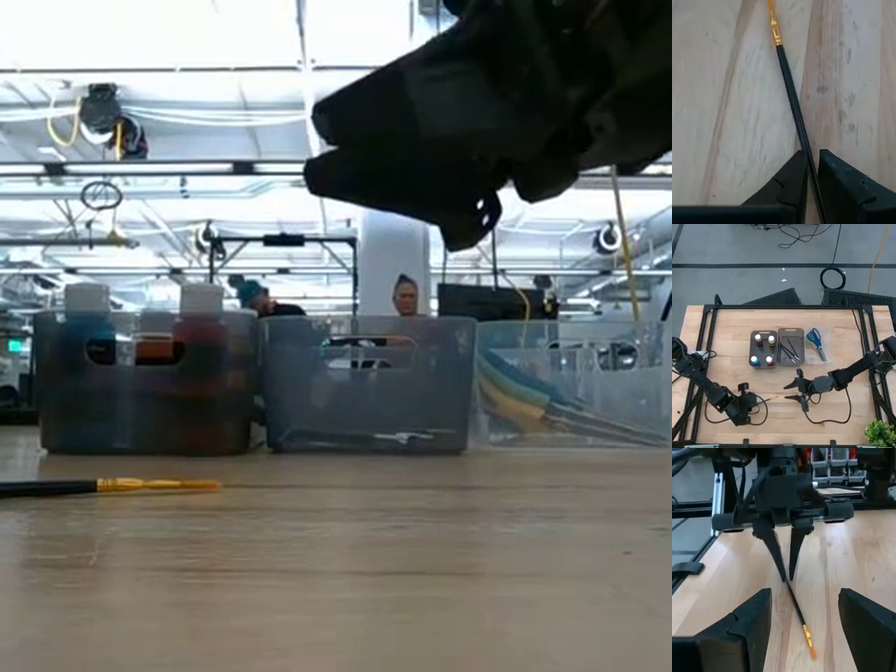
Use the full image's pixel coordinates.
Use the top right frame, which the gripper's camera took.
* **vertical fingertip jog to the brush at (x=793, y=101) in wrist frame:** 0.021 metres up
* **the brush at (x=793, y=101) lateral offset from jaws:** 0.009 metres to the left
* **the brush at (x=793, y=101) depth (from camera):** 0.126 metres
